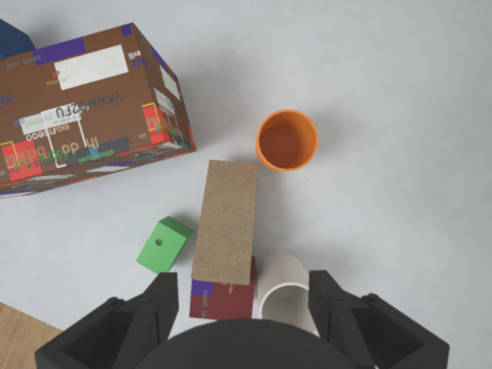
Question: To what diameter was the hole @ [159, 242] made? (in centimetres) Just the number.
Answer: 0.9

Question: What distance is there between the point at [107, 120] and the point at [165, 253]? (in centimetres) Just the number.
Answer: 18.9

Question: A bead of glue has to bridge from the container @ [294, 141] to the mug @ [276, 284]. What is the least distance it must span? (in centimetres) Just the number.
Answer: 12.2

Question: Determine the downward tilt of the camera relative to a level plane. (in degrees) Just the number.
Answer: 86

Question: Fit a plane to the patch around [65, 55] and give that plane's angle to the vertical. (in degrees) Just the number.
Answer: 90

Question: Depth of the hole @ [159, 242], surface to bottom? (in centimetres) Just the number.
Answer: 0.6

